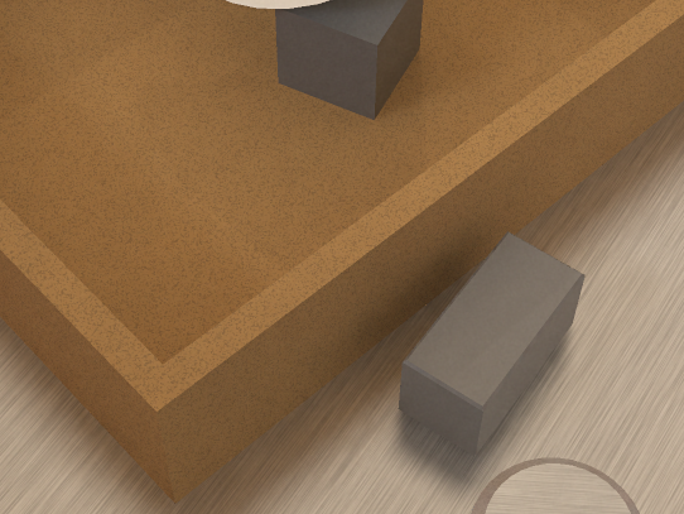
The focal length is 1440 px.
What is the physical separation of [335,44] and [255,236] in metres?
0.094

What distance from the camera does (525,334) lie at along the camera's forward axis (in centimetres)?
56.7

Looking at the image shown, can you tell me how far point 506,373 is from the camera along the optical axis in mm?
557

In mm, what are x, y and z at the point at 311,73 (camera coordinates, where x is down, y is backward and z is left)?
(-85, -673, 14)

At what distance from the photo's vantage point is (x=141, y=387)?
1.681 feet

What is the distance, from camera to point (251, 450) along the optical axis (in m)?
0.582

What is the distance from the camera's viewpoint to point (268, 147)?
66.8 cm

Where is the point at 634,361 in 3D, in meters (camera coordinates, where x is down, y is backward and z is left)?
(0.044, -0.607, -0.124)

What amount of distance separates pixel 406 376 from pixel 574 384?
3.13 inches

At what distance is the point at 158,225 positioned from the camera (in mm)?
642

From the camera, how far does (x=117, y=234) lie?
0.639 metres

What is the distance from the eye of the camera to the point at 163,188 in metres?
0.653

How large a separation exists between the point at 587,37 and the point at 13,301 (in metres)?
0.311

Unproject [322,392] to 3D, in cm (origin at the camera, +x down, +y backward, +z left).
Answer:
(5.6, -59.7, 0.8)

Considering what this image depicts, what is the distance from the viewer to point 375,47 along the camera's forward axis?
0.637 metres
